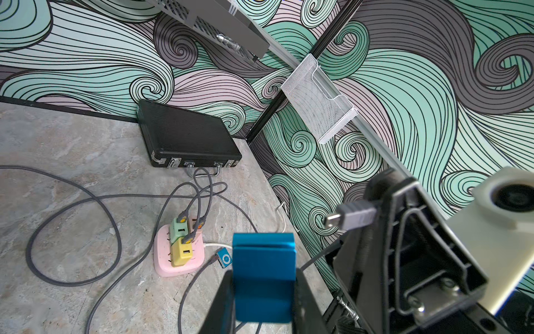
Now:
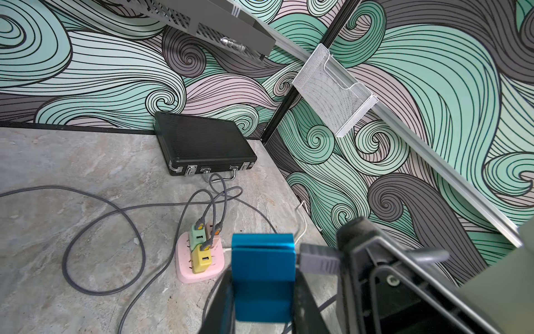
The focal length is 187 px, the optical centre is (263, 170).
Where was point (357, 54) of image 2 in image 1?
[342, 68]
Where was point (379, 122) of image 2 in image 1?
[357, 133]
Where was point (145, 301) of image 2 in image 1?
[119, 294]
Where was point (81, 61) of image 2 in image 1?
[62, 35]
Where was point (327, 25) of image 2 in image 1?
[317, 37]
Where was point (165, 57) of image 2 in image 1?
[156, 44]
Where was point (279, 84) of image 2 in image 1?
[268, 87]
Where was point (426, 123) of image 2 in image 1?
[397, 139]
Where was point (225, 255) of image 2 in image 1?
[205, 250]
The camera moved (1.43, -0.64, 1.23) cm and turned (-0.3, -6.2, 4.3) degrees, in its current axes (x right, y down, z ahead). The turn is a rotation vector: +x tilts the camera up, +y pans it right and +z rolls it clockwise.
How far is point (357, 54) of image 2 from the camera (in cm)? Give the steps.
Same point in image 1: (342, 68)
Lens distortion: small, but non-square pixels can throw off triangulation
Estimated depth ≈ 64.2 cm
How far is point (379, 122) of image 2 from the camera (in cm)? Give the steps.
Same point in image 1: (357, 133)
Lens distortion: small
Without the rotation = (357, 133) rotated by (0.3, 6.2, -4.3) degrees = (381, 121)
Parallax in x = 381 − 379 = 2 px, too small to triangulate
Estimated depth ≈ 60.9 cm
